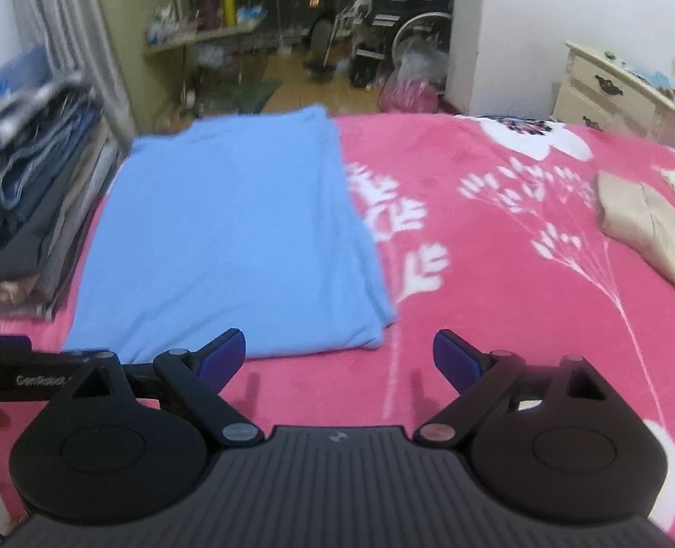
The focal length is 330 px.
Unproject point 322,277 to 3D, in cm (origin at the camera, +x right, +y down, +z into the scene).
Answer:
(-1.0, 0.2, 21.3)

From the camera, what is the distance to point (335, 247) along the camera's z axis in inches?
9.01

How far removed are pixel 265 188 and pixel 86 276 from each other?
17.7cm

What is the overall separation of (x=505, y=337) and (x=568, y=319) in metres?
0.054

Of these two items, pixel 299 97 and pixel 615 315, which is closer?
pixel 615 315

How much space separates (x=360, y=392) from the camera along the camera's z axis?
16.4 cm

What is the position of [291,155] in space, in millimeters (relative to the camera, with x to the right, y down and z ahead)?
(-44, -113, 305)

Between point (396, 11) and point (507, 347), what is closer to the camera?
point (507, 347)

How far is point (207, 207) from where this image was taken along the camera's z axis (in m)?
0.266

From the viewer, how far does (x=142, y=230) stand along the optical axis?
25.4 centimetres

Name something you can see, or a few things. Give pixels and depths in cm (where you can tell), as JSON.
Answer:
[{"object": "pink floral blanket", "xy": [489, 229], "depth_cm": 23.7}, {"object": "beige garment", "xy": [642, 229]}]

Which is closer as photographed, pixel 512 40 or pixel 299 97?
pixel 512 40

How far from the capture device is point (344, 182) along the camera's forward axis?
0.274 meters

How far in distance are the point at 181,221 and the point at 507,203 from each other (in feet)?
0.912

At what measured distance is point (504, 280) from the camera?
0.667 ft

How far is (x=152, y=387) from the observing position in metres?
0.079

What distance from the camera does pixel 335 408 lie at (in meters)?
0.159

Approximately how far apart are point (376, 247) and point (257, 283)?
0.084 m
